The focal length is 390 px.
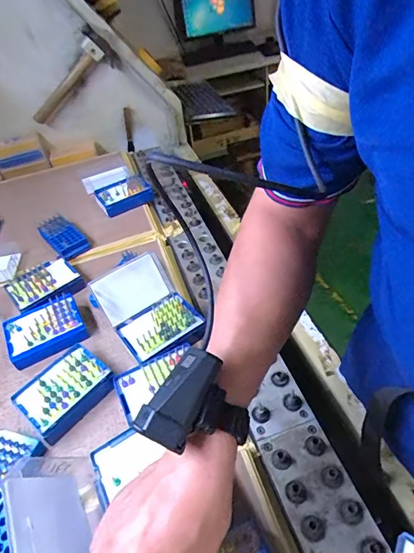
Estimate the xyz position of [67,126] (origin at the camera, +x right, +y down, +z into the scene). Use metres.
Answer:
(-0.375, -0.402, 1.040)

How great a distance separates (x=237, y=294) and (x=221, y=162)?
263.8 cm

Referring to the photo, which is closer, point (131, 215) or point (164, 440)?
point (164, 440)

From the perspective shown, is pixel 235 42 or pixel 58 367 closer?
pixel 58 367

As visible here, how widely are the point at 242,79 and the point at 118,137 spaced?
1.390 meters

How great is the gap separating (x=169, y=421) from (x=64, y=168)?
89.4 cm

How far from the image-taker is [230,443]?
0.992 feet

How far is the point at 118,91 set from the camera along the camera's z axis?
1.043 metres

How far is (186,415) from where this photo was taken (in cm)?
28.2

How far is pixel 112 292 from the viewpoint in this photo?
57.0 cm

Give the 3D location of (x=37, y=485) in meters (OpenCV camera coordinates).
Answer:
(-0.157, 0.192, 0.357)

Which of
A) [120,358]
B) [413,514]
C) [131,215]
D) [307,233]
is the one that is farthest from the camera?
[131,215]

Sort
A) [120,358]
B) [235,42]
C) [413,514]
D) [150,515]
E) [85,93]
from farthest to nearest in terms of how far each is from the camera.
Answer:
[235,42] → [85,93] → [120,358] → [413,514] → [150,515]

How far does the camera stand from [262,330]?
0.347 m

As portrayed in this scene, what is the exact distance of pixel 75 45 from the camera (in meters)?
1.021

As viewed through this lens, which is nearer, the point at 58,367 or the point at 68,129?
the point at 58,367

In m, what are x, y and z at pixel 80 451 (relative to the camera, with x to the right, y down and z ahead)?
(-0.145, 0.201, 0.444)

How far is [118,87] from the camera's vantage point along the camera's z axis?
1.037 metres

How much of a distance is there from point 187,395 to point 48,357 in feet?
1.119

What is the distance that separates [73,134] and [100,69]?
190 millimetres

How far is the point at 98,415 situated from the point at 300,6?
454 millimetres

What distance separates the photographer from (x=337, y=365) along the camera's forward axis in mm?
574

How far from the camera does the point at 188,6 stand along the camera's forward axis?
1.987 metres
